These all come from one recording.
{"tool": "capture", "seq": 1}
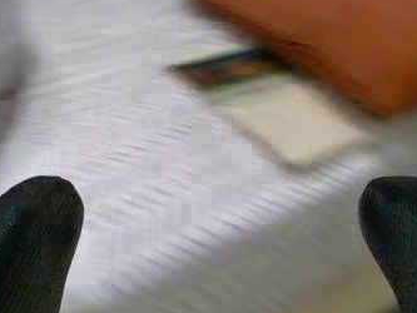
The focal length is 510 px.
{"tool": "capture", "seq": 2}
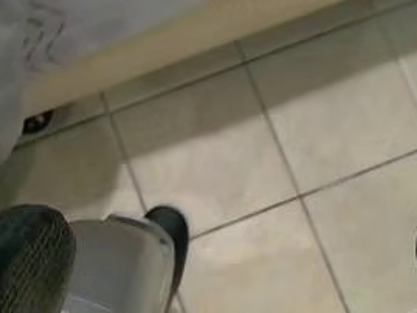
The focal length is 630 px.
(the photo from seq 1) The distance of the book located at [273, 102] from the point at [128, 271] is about 31 cm.
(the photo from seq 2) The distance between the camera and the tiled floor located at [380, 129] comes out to 77 cm.
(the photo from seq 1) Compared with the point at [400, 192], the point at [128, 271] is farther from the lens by 37 cm.
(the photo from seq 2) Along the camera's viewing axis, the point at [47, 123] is 76 cm out.
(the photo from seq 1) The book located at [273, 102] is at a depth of 67 cm.
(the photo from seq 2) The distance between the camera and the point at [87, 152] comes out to 75 cm.
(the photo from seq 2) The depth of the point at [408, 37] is 79 cm.
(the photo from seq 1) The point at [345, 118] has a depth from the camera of 65 cm.
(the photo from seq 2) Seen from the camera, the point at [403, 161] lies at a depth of 77 cm.
